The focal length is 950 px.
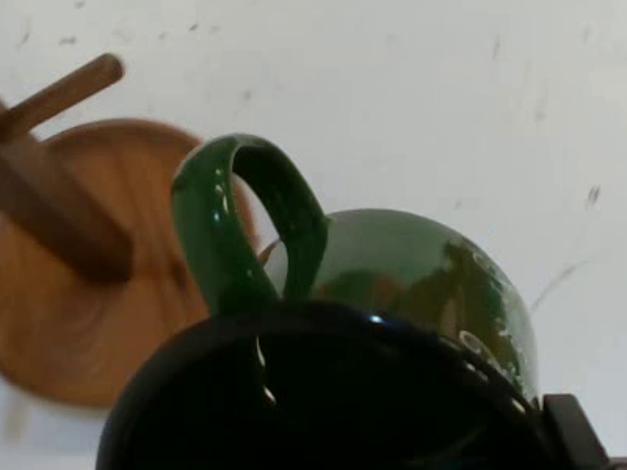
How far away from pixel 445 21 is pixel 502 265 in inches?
5.51

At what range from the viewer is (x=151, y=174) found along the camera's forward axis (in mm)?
484

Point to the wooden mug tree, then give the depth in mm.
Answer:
(19, 176), 358 mm

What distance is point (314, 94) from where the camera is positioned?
0.494 metres

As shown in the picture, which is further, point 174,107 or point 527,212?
point 174,107

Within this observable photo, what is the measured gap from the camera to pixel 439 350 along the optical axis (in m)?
0.149

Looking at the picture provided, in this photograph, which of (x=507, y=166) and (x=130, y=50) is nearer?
(x=507, y=166)

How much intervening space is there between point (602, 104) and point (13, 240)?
296 millimetres

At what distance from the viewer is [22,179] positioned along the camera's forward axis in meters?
0.361

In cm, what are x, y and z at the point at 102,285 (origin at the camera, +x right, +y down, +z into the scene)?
(-10.1, 2.5, 46.2)

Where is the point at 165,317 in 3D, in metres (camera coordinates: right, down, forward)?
(-0.070, 0.039, 0.450)

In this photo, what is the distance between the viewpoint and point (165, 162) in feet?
1.593

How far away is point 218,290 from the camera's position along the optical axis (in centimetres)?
15.7

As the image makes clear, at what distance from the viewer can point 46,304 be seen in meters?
0.464

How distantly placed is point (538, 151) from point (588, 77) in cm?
4.7

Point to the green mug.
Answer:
[394, 303]

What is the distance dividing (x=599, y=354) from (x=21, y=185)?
0.249 metres

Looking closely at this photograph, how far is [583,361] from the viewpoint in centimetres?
40.9
